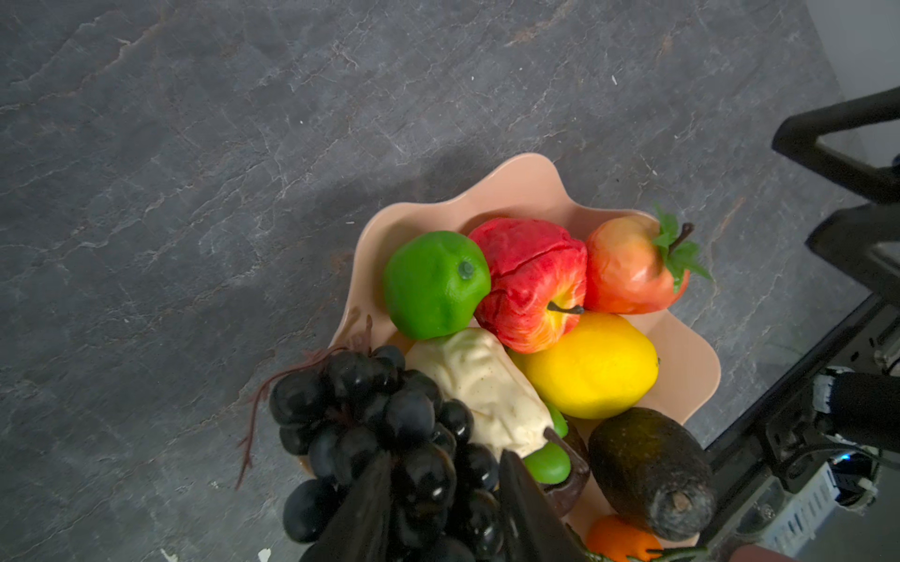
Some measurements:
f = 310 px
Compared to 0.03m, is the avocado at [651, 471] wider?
yes
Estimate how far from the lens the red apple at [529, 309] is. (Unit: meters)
0.155m
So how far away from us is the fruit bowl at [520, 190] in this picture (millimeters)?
181mm
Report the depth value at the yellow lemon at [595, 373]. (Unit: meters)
0.175m
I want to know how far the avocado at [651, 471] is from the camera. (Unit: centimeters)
16.3cm
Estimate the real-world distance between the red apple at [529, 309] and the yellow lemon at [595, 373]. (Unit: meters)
0.058m
